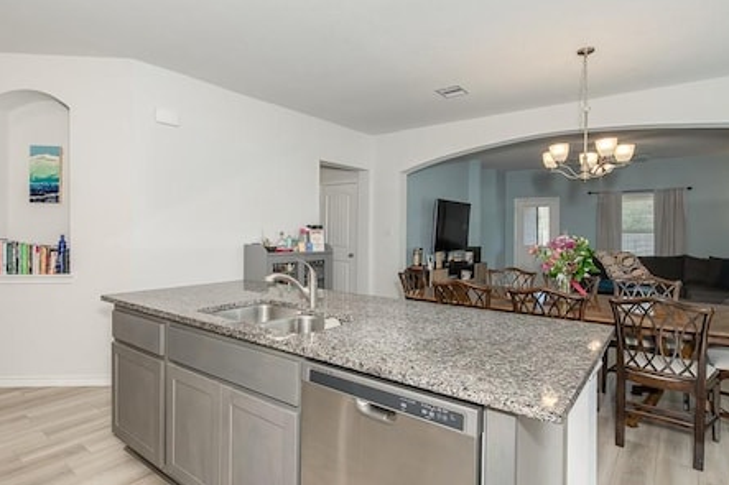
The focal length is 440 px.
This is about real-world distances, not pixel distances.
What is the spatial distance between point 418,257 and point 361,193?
1.29m

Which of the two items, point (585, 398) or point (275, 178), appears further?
point (275, 178)

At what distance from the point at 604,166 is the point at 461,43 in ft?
5.72

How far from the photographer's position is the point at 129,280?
331 centimetres

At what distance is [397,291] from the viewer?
6.00 metres

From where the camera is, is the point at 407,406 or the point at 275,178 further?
the point at 275,178

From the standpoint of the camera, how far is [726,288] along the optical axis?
22.9ft

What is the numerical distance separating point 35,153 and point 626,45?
469 centimetres

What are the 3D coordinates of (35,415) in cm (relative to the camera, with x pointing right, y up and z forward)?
(-225, -117, 282)

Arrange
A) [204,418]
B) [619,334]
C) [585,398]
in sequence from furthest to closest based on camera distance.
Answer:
[619,334] > [204,418] > [585,398]

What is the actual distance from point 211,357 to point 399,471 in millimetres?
951

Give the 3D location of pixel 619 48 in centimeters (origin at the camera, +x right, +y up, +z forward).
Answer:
(177, 137, 320)

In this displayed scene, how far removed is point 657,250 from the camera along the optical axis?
8.13m

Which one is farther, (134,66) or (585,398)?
(134,66)

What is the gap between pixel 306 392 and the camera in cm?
154

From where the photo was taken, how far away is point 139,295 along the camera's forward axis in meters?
2.59

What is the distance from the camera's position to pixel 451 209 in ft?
24.2

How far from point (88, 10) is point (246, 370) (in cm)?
240

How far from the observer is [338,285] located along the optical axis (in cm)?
610

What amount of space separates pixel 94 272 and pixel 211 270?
957 mm

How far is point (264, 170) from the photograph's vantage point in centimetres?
442

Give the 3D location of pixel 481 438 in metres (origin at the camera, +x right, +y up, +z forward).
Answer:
(0.29, -0.50, 1.18)

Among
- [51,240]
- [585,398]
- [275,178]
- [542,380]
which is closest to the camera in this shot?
[542,380]
